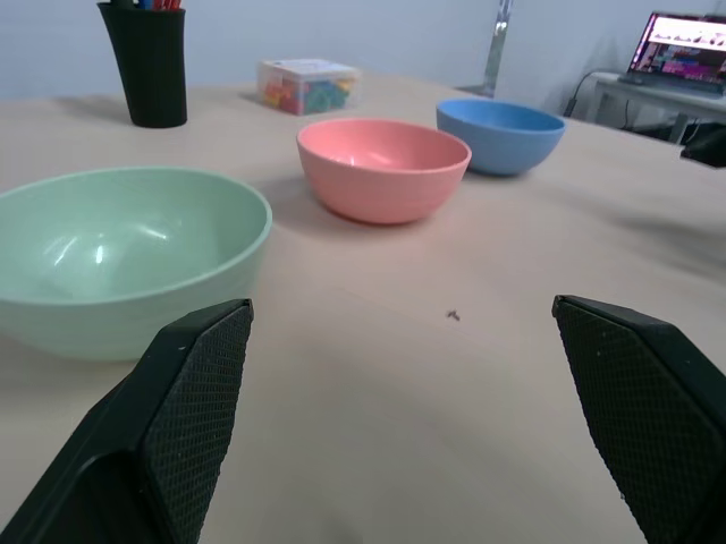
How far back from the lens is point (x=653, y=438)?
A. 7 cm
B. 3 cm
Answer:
A.
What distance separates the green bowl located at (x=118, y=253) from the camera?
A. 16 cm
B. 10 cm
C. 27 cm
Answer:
C.
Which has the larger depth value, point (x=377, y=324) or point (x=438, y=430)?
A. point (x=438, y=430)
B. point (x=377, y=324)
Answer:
B.
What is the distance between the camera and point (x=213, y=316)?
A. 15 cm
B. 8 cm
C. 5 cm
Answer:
B.
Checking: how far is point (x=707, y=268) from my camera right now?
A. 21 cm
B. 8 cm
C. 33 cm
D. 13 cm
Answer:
C.
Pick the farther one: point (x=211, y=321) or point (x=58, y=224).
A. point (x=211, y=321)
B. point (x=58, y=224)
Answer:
B.
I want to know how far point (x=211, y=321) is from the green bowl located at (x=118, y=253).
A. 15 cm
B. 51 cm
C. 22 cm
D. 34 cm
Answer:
C.
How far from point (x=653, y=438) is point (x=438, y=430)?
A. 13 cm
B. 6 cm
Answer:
A.
